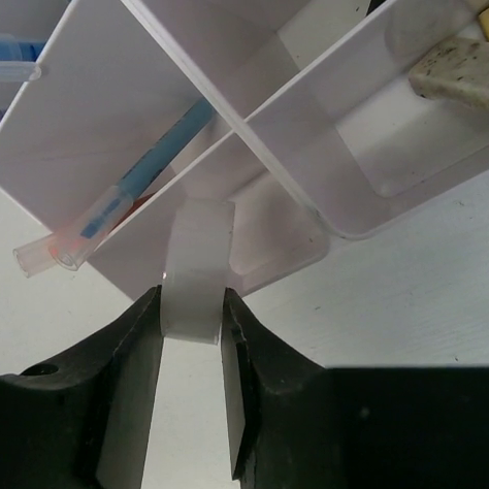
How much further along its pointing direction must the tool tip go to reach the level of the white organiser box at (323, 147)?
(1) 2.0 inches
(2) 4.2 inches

1

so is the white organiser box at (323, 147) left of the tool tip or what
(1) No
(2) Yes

1

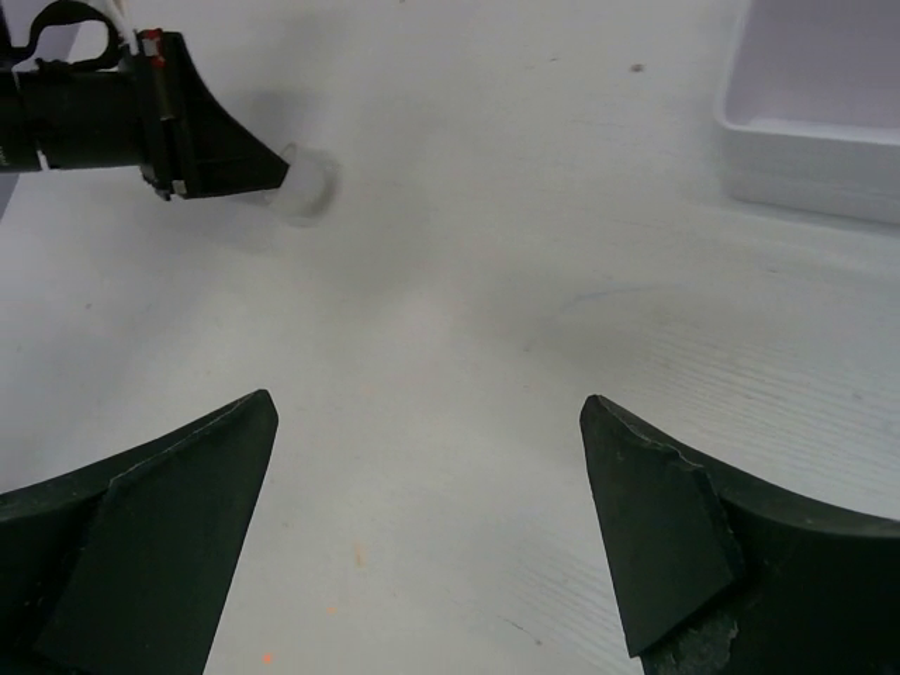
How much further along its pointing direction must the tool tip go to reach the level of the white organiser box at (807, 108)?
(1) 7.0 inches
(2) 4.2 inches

1

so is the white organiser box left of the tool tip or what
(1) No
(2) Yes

1

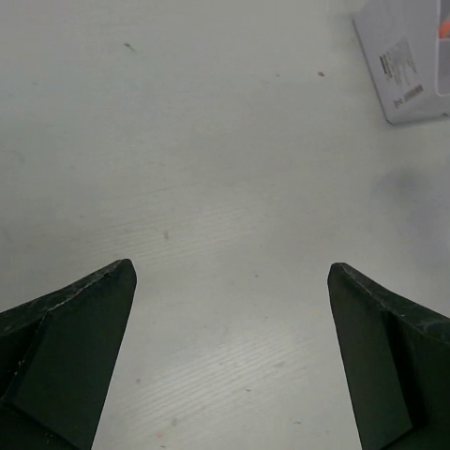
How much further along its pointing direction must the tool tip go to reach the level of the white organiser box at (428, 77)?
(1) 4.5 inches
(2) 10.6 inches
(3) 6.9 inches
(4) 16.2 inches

2

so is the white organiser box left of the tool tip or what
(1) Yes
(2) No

2

